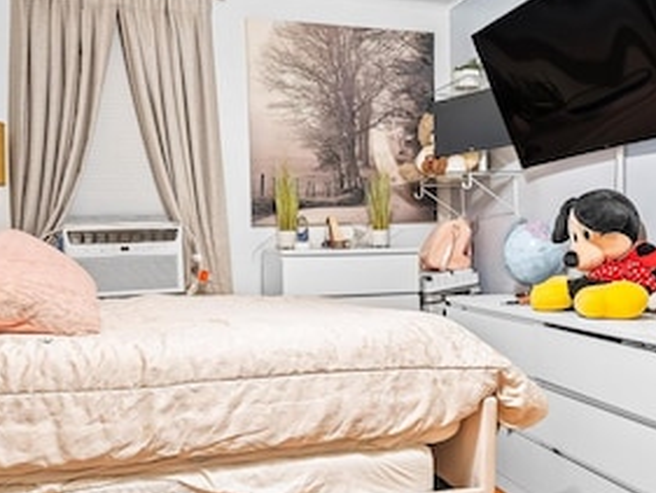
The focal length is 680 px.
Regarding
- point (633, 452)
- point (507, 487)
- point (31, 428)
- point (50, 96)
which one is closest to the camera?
point (31, 428)

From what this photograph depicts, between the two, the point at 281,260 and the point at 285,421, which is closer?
the point at 285,421

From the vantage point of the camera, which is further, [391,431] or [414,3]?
[414,3]

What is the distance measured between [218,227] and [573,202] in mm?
2012

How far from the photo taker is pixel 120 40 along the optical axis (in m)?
3.89

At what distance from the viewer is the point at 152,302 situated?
8.51 ft

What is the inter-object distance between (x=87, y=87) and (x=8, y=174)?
0.62m

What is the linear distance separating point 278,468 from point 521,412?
27.6 inches

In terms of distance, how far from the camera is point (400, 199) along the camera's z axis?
431cm

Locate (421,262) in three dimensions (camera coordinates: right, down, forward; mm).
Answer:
(568, 97, 4042)

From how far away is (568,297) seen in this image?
251cm

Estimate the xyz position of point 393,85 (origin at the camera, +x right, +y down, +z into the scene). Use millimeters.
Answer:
(426, -1021, 4300)

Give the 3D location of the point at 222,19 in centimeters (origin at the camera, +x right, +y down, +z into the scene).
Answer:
(-60, -133, 403)

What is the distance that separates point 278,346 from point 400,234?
2.63 meters

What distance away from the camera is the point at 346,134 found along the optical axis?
418 centimetres

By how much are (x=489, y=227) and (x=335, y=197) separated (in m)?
0.95

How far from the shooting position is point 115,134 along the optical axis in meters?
3.90

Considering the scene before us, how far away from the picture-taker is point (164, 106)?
3.88 metres

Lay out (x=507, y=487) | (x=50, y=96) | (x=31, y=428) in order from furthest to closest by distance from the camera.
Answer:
(x=50, y=96) → (x=507, y=487) → (x=31, y=428)

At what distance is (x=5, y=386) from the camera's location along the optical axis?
1.56 meters

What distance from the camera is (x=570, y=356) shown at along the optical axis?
7.27 ft

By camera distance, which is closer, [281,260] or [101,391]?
[101,391]

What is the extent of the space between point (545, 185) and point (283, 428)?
2.17 meters
